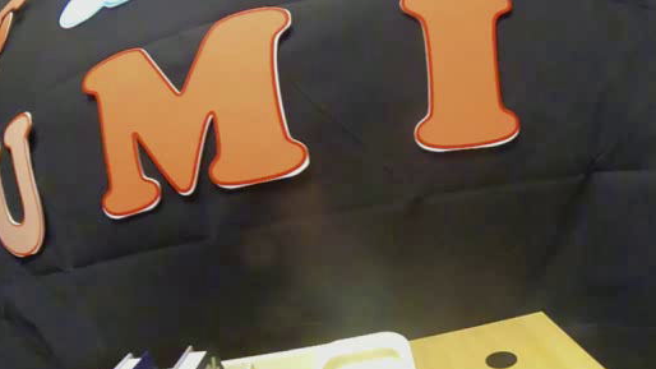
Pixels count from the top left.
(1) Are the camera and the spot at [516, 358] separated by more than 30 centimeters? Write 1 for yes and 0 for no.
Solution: 1
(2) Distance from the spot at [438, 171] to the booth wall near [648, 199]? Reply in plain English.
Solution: The straight-line distance between the booth wall near [648, 199] and the spot at [438, 171] is 40.6 centimeters.
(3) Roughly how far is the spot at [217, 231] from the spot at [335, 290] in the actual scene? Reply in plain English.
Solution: Measured in 3D, the distance from the spot at [217, 231] to the spot at [335, 290] is 22.1 centimeters.
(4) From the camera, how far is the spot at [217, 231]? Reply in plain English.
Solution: The spot at [217, 231] has a depth from the camera of 63.0 centimeters.
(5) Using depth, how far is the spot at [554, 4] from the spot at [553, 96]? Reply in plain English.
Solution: The vector from the spot at [554, 4] to the spot at [553, 96] has a length of 18.1 centimeters.
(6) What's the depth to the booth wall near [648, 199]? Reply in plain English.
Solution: The distance between the lens and the booth wall near [648, 199] is 57.4 centimeters.
